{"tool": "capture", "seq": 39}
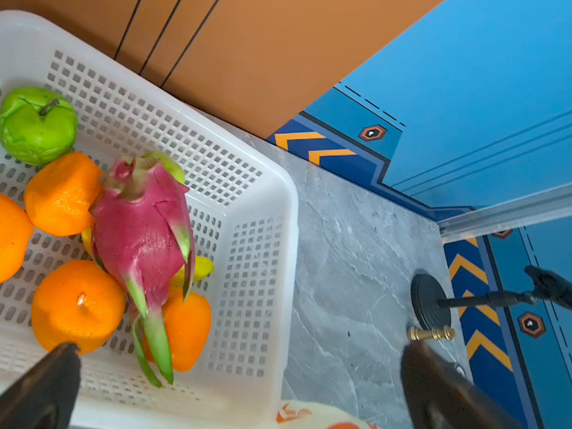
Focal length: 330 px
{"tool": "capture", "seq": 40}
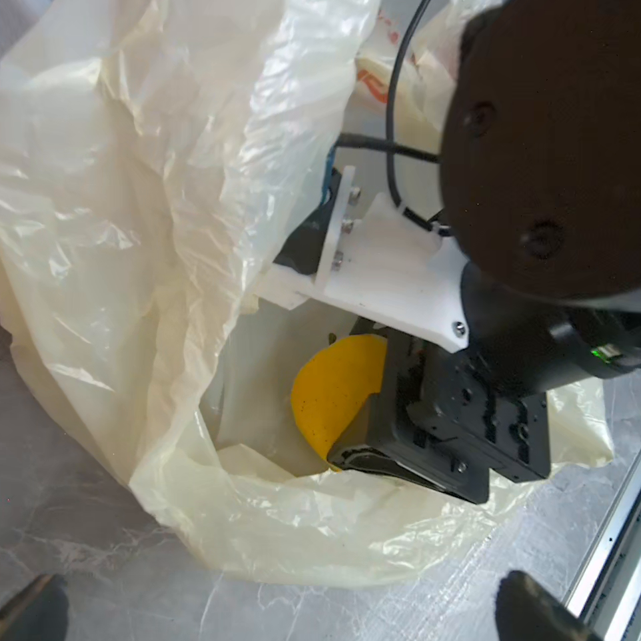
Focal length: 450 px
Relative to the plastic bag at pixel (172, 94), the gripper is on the right.
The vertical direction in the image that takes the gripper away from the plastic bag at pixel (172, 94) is down.
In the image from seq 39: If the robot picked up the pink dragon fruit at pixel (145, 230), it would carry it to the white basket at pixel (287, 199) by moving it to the right in the frame.
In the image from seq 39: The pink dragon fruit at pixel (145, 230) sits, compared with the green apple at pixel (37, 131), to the right in the photo.
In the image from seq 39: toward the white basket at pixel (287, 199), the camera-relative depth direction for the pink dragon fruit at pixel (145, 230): farther
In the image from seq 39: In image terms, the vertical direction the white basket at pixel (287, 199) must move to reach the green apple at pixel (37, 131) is up.
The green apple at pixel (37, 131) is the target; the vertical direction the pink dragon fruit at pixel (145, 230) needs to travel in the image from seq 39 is up.
